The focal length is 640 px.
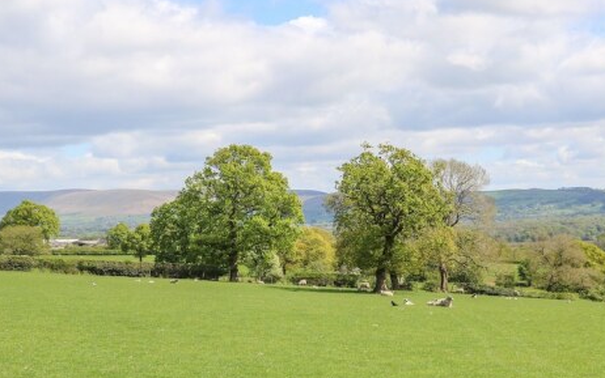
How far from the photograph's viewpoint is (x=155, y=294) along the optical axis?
5262 centimetres

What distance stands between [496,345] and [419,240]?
119 feet

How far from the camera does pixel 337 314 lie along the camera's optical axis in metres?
43.2

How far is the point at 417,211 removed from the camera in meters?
63.5

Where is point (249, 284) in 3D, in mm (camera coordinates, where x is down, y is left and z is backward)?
(11235, 6257, -75606)

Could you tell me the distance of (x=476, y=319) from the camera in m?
44.5

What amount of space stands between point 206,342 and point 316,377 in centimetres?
799

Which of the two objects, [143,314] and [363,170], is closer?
[143,314]

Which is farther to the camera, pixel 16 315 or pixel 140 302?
pixel 140 302

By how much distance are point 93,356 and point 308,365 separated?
315 inches

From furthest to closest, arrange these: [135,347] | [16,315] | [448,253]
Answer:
[448,253]
[16,315]
[135,347]

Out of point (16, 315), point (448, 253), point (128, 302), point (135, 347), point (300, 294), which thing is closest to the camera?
point (135, 347)

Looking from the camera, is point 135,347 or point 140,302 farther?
point 140,302

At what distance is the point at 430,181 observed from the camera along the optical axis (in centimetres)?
6543

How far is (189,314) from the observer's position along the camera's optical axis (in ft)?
128

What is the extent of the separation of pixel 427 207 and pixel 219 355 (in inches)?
1628

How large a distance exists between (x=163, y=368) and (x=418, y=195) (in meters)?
46.1

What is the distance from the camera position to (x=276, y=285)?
77.2m

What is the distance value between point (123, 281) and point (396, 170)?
31143 mm

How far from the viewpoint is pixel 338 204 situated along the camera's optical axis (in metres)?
71.2

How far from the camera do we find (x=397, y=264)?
2571 inches

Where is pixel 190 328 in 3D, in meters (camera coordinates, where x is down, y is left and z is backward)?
(7.12, 5.69, -32.55)

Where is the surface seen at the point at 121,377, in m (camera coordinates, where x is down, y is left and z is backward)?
(6.06, 5.83, -20.49)
